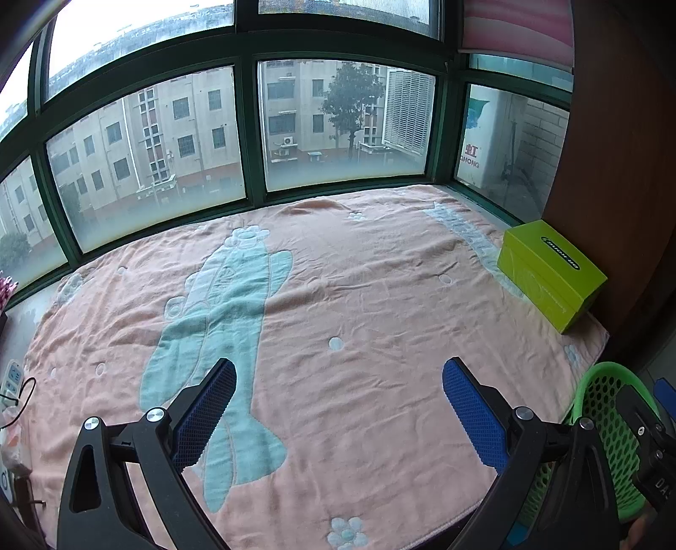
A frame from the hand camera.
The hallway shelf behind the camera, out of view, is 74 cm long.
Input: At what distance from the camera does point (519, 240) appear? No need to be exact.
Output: 387 millimetres.
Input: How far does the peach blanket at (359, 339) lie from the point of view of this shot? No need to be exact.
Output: 343 millimetres.
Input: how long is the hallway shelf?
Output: The hallway shelf is 74 cm long.
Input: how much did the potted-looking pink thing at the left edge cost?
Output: Can't tell its price from a photo.
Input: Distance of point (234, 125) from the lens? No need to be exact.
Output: 515 millimetres.
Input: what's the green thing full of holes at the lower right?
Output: a plastic basket
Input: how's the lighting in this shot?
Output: Soft daylight comes in through the windows, with the sky blown out to white at the top left.
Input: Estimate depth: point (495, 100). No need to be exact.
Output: 665 millimetres.
